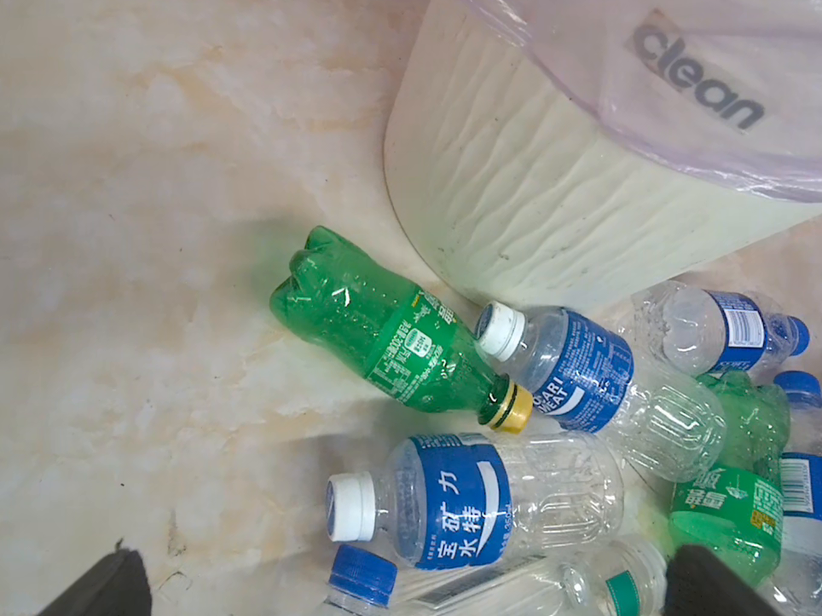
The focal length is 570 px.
Seen from the camera, does reaching the yellow cap at [514, 413] from its left put the hand between the green bottle at [344, 302] and the yellow cap at [514, 413]?
a. no b. yes
-> b.
Which direction, left or right, is a sideways-moving arm going if it passes over the green bottle at [344, 302] before the yellow cap at [514, 413]?
a. right b. left
-> a.
